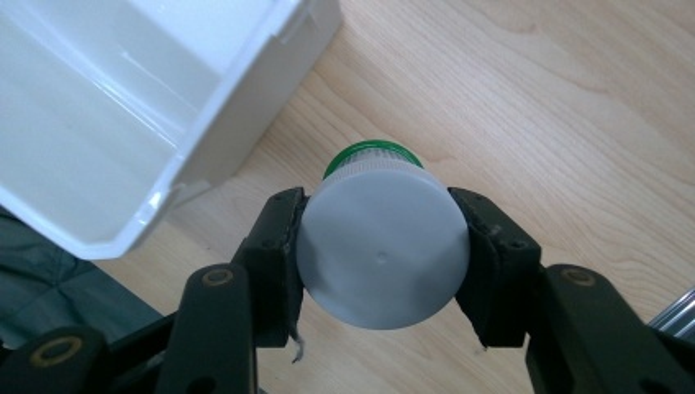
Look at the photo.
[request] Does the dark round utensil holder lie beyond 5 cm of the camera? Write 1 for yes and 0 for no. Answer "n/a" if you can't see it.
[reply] n/a
[request] What's the distance to the small white bottle from the camera position? Answer "n/a" if you can't see it.
[reply] Approximately 8.3 cm
